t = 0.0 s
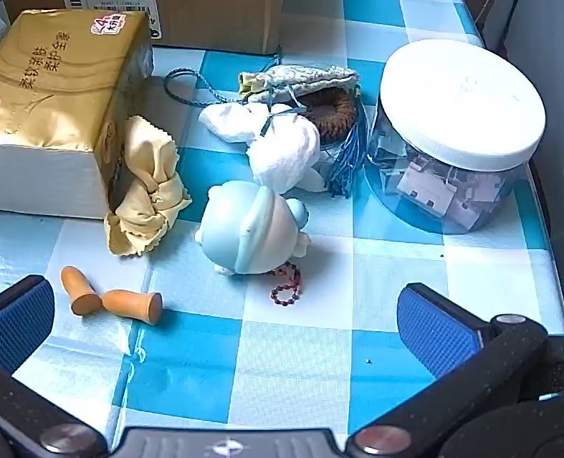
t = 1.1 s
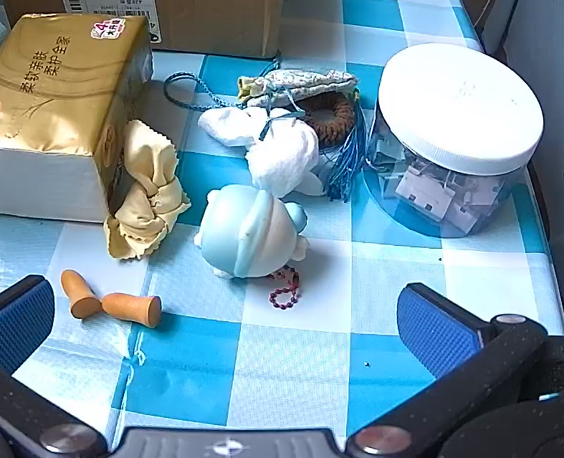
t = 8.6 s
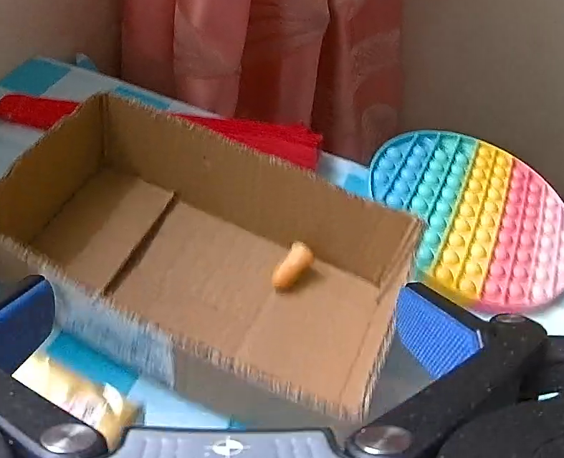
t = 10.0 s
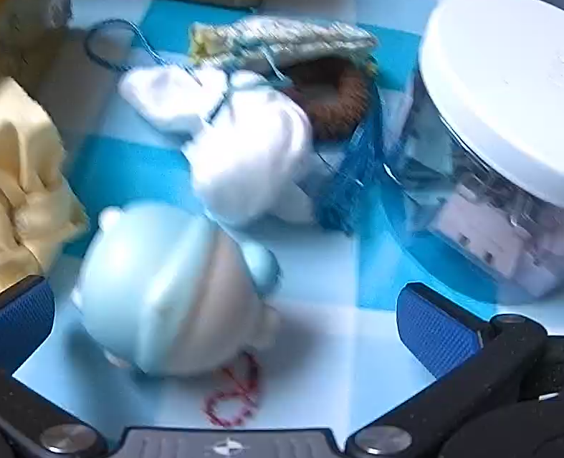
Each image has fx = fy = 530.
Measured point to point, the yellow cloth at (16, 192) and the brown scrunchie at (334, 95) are 13.2 centimetres apart.
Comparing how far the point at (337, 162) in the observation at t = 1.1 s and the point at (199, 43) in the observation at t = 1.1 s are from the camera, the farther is the point at (199, 43) in the observation at t = 1.1 s.
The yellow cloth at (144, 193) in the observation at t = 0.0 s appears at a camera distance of 27.9 centimetres.
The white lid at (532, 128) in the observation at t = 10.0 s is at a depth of 13.8 centimetres.
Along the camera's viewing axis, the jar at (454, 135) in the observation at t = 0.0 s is 26.0 centimetres out.
